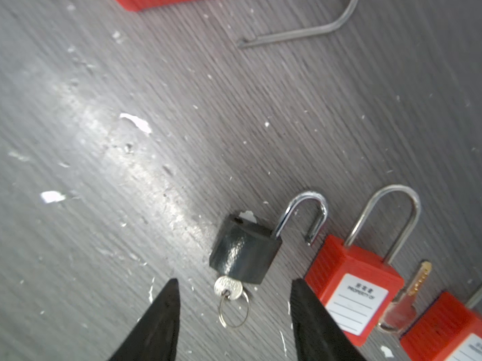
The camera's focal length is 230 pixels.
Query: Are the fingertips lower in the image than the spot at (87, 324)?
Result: No.
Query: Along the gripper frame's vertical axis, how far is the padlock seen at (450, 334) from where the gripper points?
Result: Down by 5.9 centimetres.
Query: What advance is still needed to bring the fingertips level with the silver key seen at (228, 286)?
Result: 3.0 centimetres.
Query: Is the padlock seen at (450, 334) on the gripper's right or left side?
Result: Right.
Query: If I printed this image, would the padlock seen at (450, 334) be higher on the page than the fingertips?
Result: No.
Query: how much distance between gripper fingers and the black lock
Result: 2.7 centimetres.
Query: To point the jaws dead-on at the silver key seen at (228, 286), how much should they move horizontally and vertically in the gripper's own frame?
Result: Left by 0.4 centimetres, then down by 4.0 centimetres.
